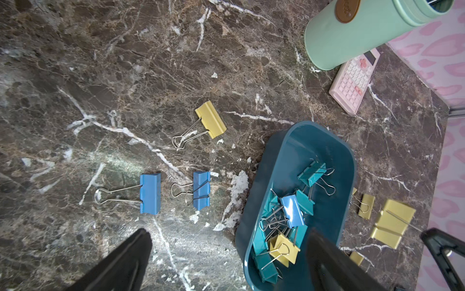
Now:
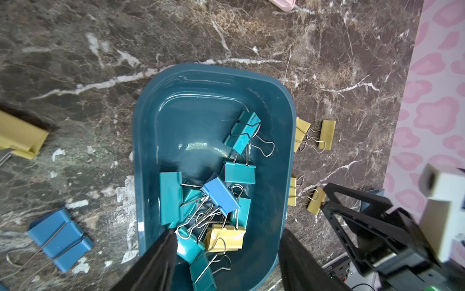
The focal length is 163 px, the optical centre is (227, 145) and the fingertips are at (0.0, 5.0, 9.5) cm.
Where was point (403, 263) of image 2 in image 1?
out of view
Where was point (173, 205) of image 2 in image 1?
[267, 198]
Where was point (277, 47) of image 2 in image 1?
[340, 132]
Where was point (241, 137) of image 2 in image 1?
[314, 174]
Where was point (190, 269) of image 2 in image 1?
[256, 259]
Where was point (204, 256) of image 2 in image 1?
[267, 254]
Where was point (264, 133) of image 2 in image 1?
[327, 180]
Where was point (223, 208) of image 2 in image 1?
[290, 220]
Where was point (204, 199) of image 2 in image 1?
[280, 207]
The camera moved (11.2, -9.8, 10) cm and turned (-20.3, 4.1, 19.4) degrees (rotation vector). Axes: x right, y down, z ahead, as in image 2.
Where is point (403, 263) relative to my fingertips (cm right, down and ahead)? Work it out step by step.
Same point in image 1: out of view, so can't triangulate
Depth by eye ≈ 16.9 cm
Right of the camera ≈ 18.4 cm
Down from the camera ≈ 11.5 cm
From the fingertips = (right, down, depth) − fingertips = (18.4, 11.5, 16.9) − (0.0, 5.0, 9.5) = (18.4, 6.5, 7.4) cm
Would closing now pinch that exact spot? no
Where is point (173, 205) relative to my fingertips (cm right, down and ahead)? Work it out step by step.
Same point in image 1: (267, 198)
Lens distortion: small
With the camera's turn undone = (267, 198) rotated by (20.3, -4.1, -19.4) degrees = (259, 126)
Shift in x = 259 − 173 = 86 px
Pixels from centre = 259 − 227 = 32 px
Depth = (focal length × move right − pixels from centre × move ahead) / shift = (163 × 11.2 − 32 × 10) / 86 = (1825.6 − 320) / 86 = 1505.6 / 86 = 17.5 cm
Right of the camera ≈ -5.8 cm
Down from the camera ≈ 6.1 cm
From the fingertips = (right, down, depth) − fingertips = (-5.8, 6.1, 17.5) − (0.0, 5.0, 9.5) = (-5.8, 1.1, 8.0) cm
Would closing now pinch that exact spot? no
